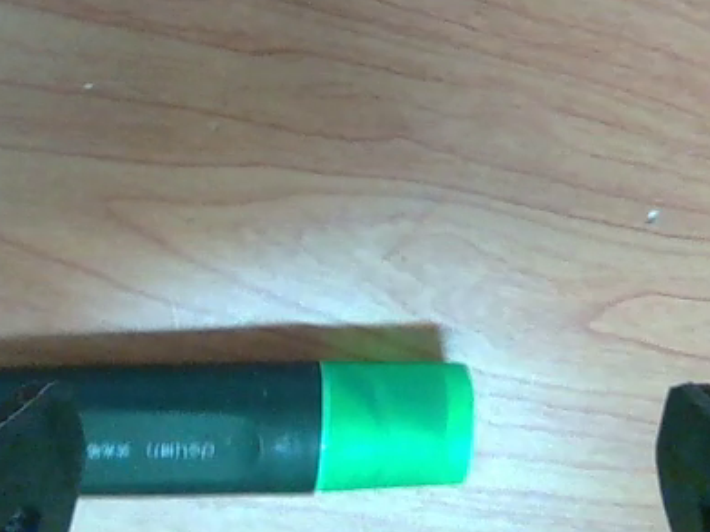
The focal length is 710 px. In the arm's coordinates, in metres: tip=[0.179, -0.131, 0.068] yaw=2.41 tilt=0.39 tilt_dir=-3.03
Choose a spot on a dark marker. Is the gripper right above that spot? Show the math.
Dark marker: pixel (195, 427)
Spot straight below the gripper: (299, 297)
Error right in the picture ≈ -0.022 m
Error up in the picture ≈ -0.020 m
Picture right, in the arm's axes = (cos(yaw), sin(yaw)) = (cos(2.41), sin(2.41)) = (-0.744, 0.668)
Picture up, in the arm's axes = (-sin(yaw), cos(yaw)) = (-0.668, -0.744)
Move = error right × picture right + error up × picture up = -0.022 × (-0.744, 0.668) + (-0.020) × (-0.668, -0.744) = (0.030, 0.000) m
Goal = tip + move = (0.179, -0.131) + (0.030, 0.000) = (0.209, -0.131) m
Distance to move = √(0.030² + 0.000²) = 0.030 m
Lined up (within 0.02 m)? 0.030 ≥ 0.02, so no
